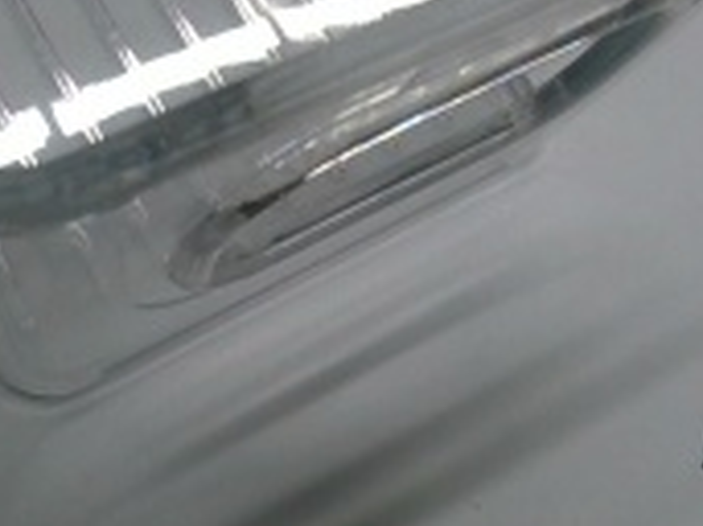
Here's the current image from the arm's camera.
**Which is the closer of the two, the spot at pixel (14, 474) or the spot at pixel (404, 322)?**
the spot at pixel (14, 474)

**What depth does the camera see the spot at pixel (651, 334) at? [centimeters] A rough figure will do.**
15cm

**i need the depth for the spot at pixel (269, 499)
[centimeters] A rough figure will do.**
12cm

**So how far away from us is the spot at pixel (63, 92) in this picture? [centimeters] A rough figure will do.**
13cm

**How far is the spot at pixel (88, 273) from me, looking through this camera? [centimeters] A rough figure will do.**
12cm

